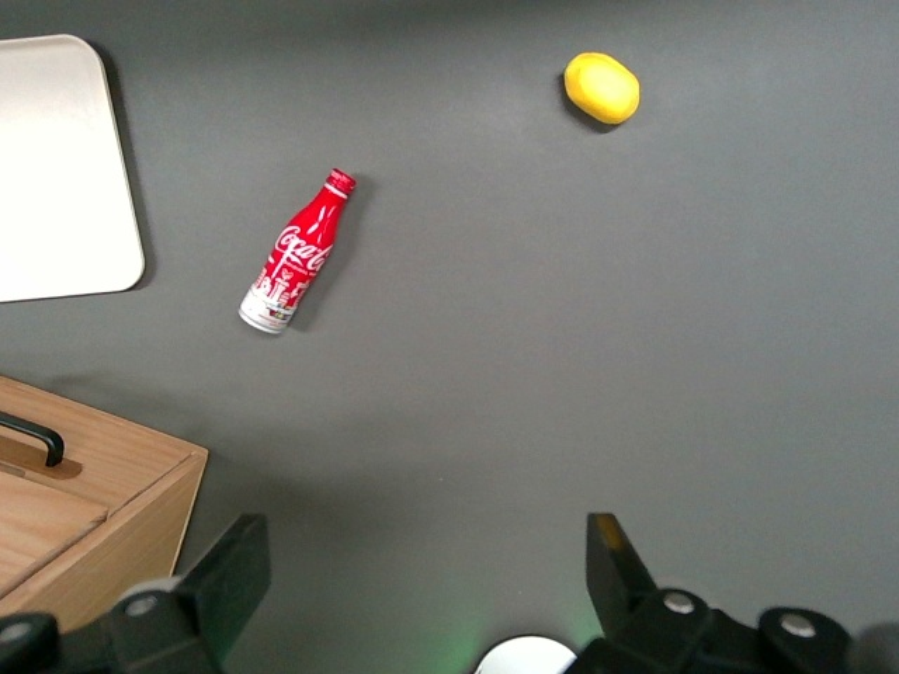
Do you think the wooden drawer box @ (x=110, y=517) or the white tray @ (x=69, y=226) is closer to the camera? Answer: The wooden drawer box
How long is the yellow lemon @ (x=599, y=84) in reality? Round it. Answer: Approx. 0.08 meters
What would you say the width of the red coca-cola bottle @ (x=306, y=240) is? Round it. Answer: Approx. 0.05 meters
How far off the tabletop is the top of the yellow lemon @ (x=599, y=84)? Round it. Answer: Approx. 0.04 meters
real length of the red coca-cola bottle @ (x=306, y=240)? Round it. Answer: Approx. 0.19 meters
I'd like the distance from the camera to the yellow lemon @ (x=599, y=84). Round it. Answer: Approx. 0.54 meters
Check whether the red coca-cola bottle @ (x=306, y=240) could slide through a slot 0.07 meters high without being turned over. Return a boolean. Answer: True
